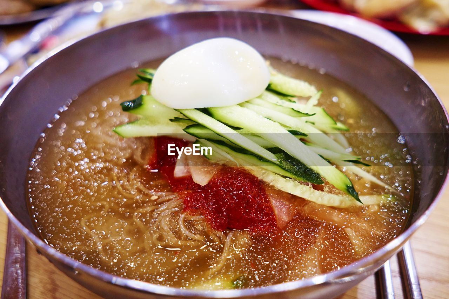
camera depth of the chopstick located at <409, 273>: 19.8 cm
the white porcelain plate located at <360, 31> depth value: 34.1 cm
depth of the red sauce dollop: 20.2 cm
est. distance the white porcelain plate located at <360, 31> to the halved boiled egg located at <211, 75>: 17.5 cm
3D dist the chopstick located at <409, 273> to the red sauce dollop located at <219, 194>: 8.9 cm
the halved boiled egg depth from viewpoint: 21.3 cm
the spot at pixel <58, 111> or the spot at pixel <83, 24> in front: the spot at pixel <58, 111>
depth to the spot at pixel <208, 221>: 20.0 cm
